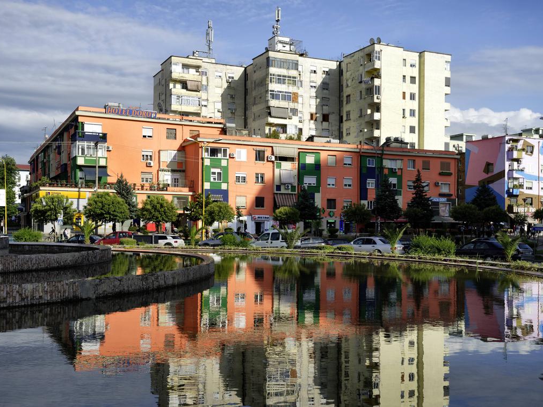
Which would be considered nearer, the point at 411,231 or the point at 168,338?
the point at 168,338

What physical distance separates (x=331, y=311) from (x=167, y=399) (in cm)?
703

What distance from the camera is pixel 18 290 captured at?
12.8 metres

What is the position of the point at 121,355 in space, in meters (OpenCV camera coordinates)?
(-2.22, 2.24, 8.95)

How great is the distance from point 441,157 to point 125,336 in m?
72.3

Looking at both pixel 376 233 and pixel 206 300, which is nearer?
pixel 206 300

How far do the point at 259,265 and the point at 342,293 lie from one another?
1062 centimetres

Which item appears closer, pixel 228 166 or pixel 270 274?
pixel 270 274

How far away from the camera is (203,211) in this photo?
54940mm

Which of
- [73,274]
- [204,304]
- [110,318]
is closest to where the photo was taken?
[110,318]

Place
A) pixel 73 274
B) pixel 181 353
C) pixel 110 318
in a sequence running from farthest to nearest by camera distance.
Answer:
1. pixel 73 274
2. pixel 110 318
3. pixel 181 353

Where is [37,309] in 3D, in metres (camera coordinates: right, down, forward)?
(-4.93, 2.23, 12.85)

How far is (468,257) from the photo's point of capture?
29662 mm

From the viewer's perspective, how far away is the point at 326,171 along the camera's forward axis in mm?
72949

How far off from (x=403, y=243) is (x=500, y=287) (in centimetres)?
1949

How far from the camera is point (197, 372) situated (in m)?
8.04

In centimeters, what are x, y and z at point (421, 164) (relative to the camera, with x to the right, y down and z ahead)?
(1923, -500, 7715)

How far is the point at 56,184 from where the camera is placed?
61.9 m

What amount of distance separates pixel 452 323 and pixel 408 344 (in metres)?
2.48

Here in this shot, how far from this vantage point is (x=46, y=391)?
714 cm

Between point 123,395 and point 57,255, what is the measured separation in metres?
16.0

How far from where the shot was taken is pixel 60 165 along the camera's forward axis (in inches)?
2871

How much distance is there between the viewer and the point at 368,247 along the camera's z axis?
118ft
